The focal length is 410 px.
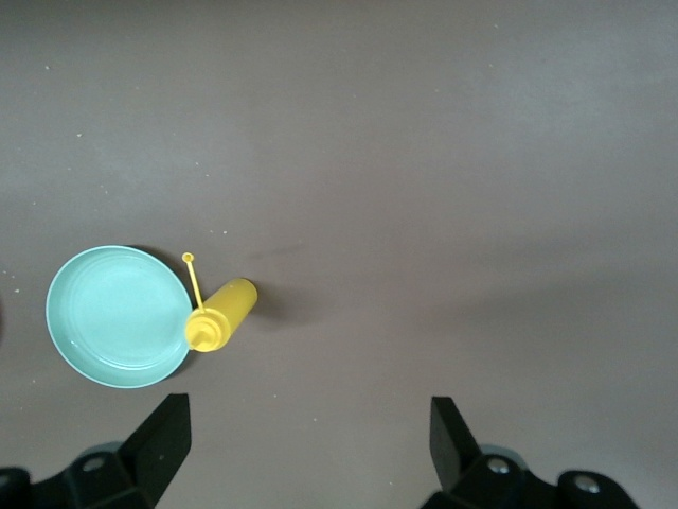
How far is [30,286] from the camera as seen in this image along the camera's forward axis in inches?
22.19

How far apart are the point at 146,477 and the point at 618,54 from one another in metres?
0.64

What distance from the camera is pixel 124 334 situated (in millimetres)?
567

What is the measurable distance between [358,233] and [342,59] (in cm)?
21.8

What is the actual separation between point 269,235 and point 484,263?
289 millimetres

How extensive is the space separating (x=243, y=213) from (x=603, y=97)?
0.48 metres

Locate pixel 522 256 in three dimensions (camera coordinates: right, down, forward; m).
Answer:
(0.241, 0.000, 0.545)

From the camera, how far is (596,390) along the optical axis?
22.64 inches

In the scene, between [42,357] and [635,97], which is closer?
[635,97]

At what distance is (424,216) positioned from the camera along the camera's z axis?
538mm

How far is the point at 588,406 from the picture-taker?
1.900 ft

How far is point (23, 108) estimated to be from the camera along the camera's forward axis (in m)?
0.52

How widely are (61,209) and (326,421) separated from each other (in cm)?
46.6

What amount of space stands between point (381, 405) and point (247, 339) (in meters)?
0.21

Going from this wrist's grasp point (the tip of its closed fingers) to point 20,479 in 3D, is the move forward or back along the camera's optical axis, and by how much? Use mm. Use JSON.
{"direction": "back", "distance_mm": 65}

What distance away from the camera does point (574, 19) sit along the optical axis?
49.7 cm

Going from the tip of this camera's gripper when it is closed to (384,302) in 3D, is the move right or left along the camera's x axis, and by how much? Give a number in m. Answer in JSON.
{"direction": "right", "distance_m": 0.068}

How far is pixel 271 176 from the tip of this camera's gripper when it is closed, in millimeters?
411

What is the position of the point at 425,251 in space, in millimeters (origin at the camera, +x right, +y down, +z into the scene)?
(111, -6, 546)

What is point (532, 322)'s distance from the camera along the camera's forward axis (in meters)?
0.56

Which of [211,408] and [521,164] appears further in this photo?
[211,408]

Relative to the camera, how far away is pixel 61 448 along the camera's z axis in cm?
60.6

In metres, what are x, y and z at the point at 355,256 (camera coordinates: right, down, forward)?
(0.018, 0.000, 0.548)

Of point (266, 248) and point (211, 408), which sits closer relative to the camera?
point (266, 248)

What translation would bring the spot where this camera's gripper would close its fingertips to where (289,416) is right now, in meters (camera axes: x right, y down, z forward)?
(-0.064, 0.171, 0.426)
